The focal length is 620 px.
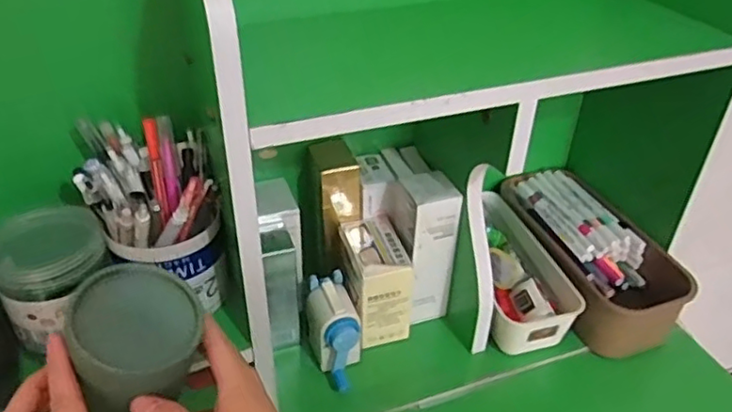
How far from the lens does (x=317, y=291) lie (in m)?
0.608

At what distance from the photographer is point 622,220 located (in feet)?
2.296

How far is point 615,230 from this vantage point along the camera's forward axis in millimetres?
687

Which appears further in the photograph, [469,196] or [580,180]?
[580,180]

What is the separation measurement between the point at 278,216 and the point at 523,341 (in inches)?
10.75

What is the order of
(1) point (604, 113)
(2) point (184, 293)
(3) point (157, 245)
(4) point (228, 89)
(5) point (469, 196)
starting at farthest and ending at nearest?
(1) point (604, 113)
(5) point (469, 196)
(3) point (157, 245)
(2) point (184, 293)
(4) point (228, 89)

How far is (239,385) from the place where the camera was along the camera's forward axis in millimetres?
398

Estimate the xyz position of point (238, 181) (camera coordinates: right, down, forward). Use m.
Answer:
(-0.086, -0.017, 0.420)

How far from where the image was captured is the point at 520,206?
0.734 meters

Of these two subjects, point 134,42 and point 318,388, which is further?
point 318,388

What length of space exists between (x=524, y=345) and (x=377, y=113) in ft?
1.044

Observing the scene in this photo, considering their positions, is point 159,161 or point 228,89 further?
point 159,161

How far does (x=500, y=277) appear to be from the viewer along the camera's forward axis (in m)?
0.690

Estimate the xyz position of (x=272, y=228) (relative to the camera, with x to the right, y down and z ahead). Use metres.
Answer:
(-0.090, 0.021, 0.601)

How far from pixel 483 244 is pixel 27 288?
38.7cm

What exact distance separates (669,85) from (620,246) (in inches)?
6.96

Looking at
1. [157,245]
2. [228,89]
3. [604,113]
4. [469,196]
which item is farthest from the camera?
[604,113]

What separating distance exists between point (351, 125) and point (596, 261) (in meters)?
0.376

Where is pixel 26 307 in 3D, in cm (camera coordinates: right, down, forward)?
(-25.6, 7.6, 46.9)

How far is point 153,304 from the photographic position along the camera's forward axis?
42.2 centimetres

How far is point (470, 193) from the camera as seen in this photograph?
1.915 feet

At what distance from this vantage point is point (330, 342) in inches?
23.13

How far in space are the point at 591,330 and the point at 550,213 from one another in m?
0.147
